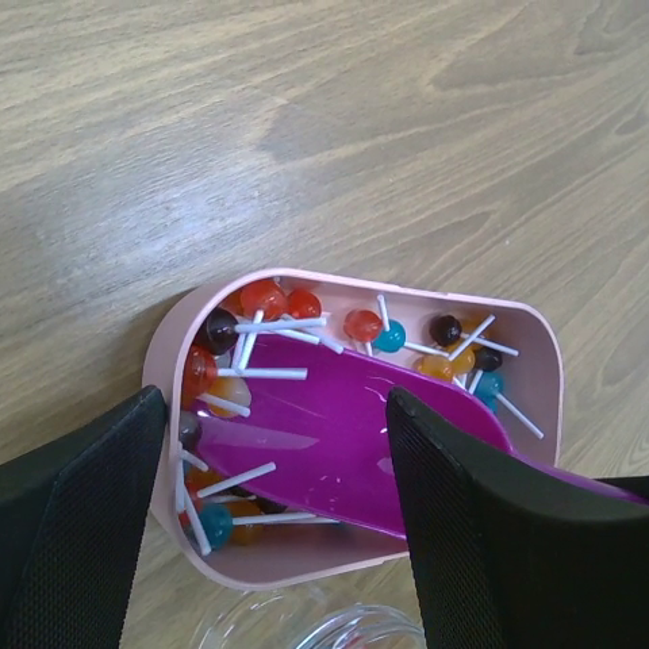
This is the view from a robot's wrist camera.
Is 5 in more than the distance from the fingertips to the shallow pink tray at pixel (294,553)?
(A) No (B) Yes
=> B
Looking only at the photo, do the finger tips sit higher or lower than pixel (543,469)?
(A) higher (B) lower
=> A
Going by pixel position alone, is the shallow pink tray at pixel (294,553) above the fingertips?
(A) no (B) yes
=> A
